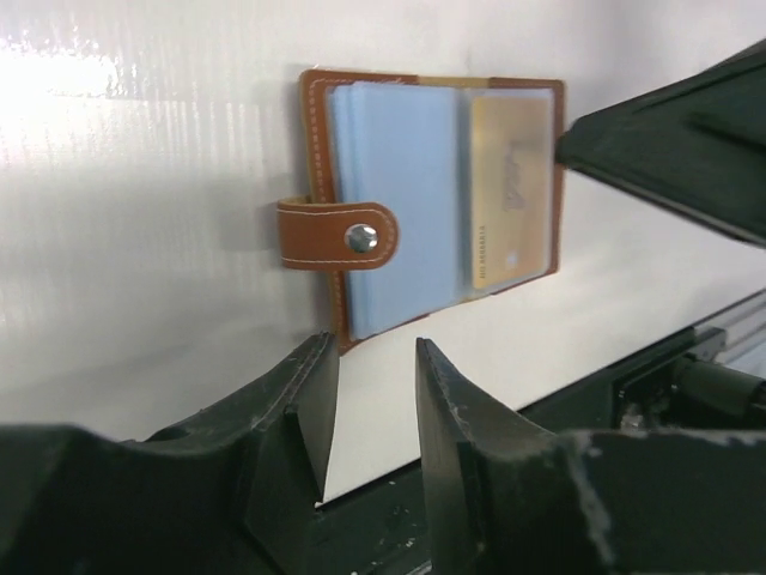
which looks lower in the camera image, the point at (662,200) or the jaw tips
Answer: The jaw tips.
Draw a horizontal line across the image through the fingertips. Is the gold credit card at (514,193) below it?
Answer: No.
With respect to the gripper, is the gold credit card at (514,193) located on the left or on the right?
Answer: Right.
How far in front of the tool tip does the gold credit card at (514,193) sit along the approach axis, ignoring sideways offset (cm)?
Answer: 10 cm.
